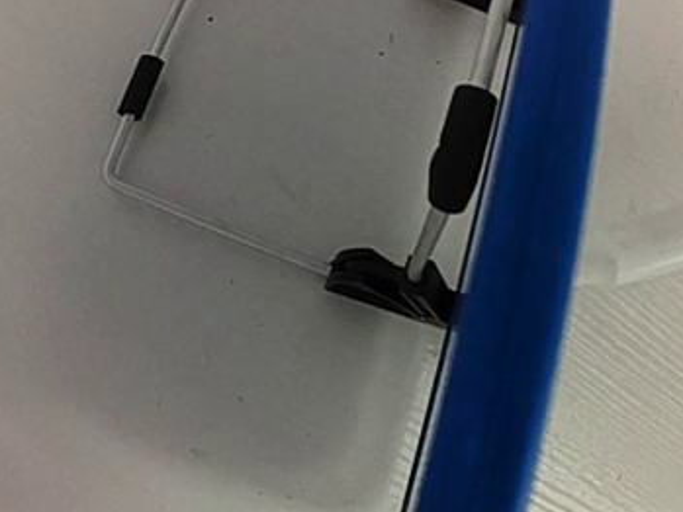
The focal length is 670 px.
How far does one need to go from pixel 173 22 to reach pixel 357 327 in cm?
15.6

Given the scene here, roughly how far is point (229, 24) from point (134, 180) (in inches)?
3.29

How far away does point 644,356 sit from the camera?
0.909ft

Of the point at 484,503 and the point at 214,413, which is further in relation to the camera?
the point at 214,413

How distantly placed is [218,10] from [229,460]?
19.2 centimetres

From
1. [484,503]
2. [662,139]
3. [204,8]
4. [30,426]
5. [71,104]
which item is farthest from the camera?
[662,139]

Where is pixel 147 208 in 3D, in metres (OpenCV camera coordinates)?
(-0.077, -0.019, 0.258)

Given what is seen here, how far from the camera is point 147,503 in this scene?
0.23m

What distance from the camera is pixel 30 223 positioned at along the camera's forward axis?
0.814 feet

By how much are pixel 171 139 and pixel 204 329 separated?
79 mm

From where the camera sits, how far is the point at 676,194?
302 mm

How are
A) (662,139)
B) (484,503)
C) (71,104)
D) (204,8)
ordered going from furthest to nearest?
(662,139), (204,8), (71,104), (484,503)

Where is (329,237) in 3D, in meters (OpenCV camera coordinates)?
(-0.005, -0.007, 0.267)

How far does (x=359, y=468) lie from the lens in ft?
0.81

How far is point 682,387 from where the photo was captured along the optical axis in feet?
0.91

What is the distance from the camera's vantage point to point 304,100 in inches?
11.03

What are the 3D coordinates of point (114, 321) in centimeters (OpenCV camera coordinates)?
(-8.7, 2.5, 24.5)

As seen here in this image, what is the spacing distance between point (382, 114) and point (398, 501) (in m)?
0.16

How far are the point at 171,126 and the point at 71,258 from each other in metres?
0.07

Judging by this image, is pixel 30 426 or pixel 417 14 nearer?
pixel 30 426

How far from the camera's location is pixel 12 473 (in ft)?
0.73

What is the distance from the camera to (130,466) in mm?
233

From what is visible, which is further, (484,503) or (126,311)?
(126,311)
